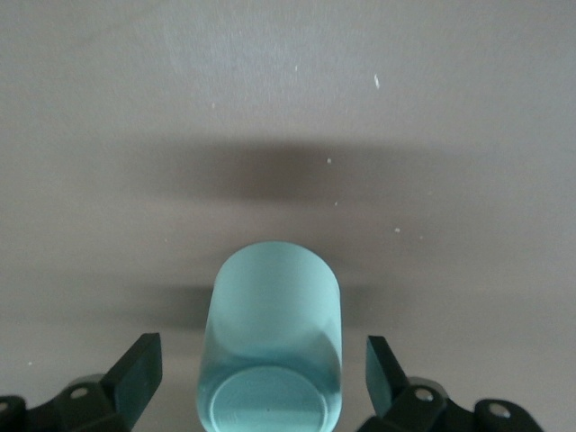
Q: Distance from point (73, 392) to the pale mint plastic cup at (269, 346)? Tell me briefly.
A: Close to 6.2 cm.
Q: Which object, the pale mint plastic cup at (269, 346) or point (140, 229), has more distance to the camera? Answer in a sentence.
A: Point (140, 229) is more distant.
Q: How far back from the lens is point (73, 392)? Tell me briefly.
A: 10.5 cm, roughly.
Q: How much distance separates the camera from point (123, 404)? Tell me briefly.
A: Roughly 11.6 cm from the viewpoint.
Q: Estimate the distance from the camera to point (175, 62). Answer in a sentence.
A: I'd estimate 17.0 cm.
